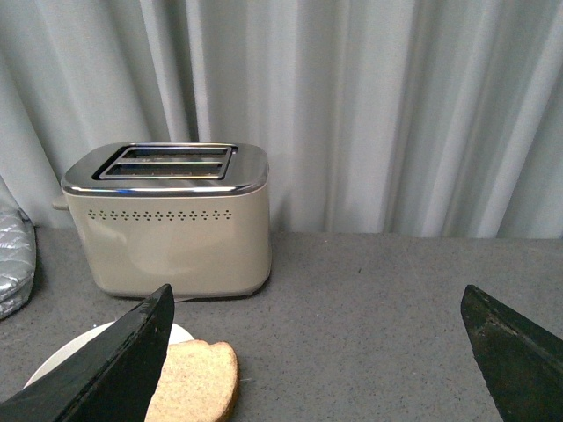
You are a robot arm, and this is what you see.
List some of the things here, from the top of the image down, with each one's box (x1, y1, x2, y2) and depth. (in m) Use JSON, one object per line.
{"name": "grey curtain", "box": [0, 0, 563, 237], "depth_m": 0.573}
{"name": "beige toaster", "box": [62, 142, 271, 300], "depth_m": 0.414}
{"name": "silver padded bag", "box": [0, 209, 36, 319], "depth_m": 0.537}
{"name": "bread slice", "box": [145, 340, 239, 422], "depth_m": 0.350}

